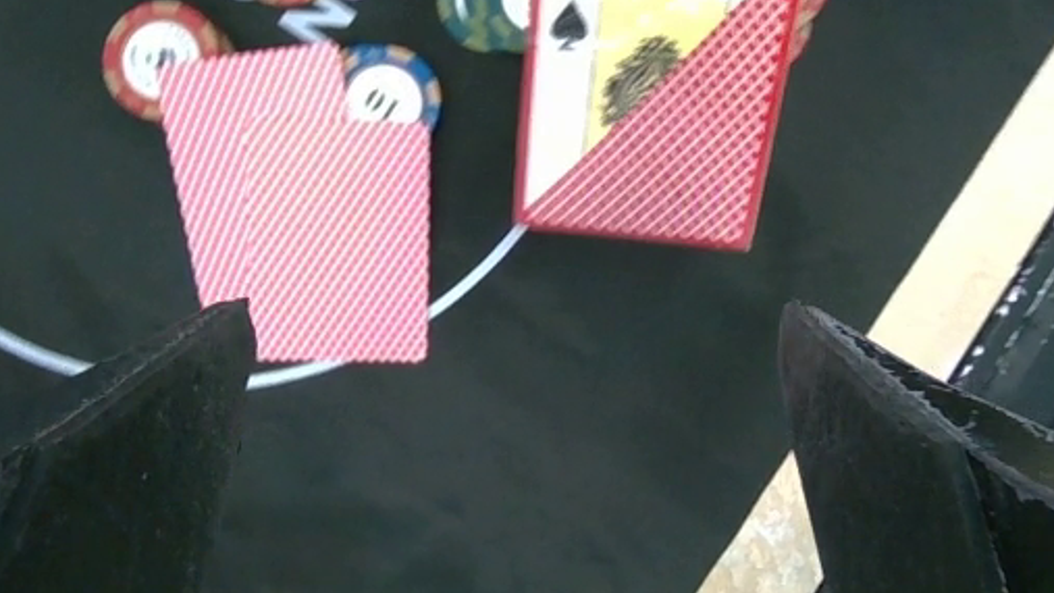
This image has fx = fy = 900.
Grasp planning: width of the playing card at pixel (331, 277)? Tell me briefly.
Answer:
The span of the playing card at pixel (331, 277) from edge to edge is 65 mm.
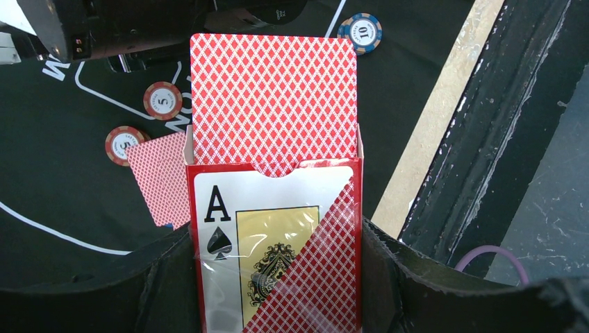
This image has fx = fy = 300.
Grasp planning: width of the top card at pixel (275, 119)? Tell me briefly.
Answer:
The span of the top card at pixel (275, 119) from edge to edge is 62 mm.
